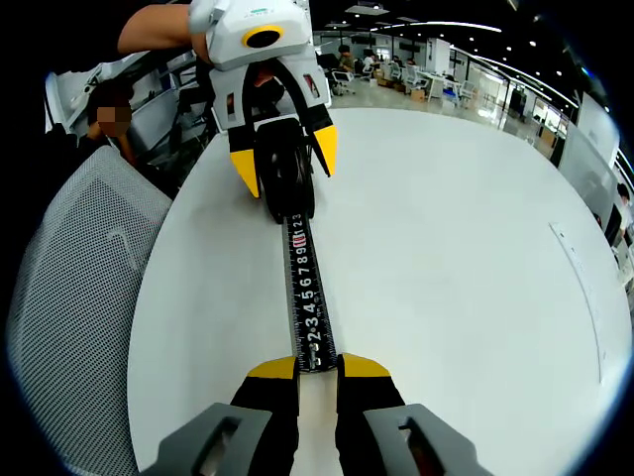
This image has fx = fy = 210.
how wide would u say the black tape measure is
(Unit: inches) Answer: Approximately 0.9 inches.
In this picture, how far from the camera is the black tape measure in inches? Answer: Approximately 4.5 inches.
